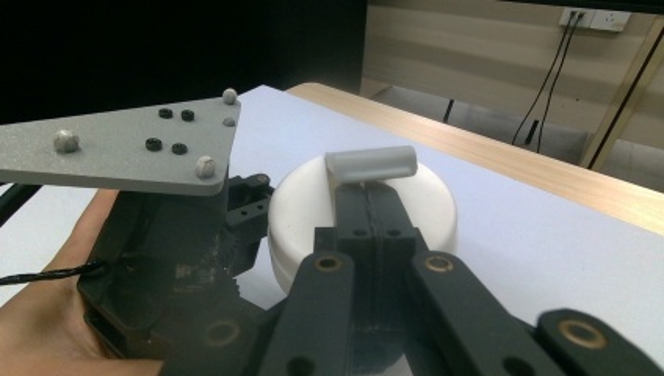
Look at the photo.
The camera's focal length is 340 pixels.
The distance from the camera to point 442,141 is 436 mm.
The short grey cylindrical handle at 371,163 lies at roughly 112 mm from the camera.
From the viewpoint of this photo, point 562,102 is 1214 mm away.
Checking point 86,90 against point 147,292, the farther from the camera turns out to be point 86,90.
The range from the camera to point 160,32 is 693 mm.
